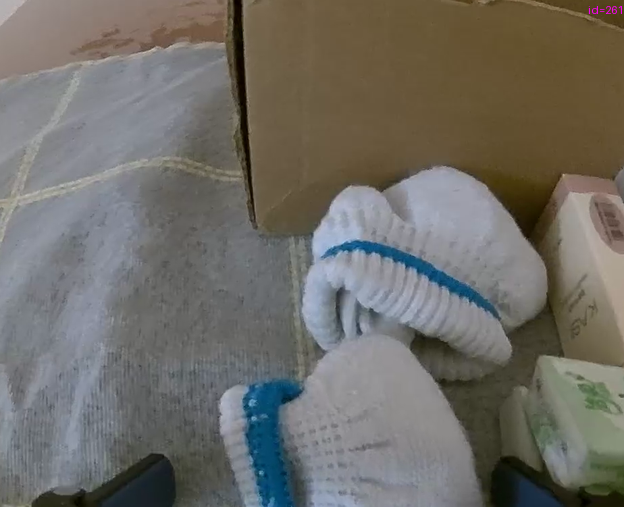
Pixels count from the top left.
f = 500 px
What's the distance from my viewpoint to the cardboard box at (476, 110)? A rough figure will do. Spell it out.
fifteen centimetres
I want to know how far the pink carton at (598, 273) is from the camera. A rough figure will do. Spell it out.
fifteen centimetres
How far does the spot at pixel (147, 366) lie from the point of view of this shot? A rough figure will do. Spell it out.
sixteen centimetres
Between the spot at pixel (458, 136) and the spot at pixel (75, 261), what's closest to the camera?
the spot at pixel (458, 136)
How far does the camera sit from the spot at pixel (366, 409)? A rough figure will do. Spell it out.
twelve centimetres
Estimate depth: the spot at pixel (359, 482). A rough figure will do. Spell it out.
eleven centimetres
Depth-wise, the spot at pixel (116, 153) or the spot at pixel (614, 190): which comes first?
the spot at pixel (614, 190)
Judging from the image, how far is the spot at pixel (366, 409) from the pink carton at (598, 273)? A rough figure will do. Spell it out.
nine centimetres
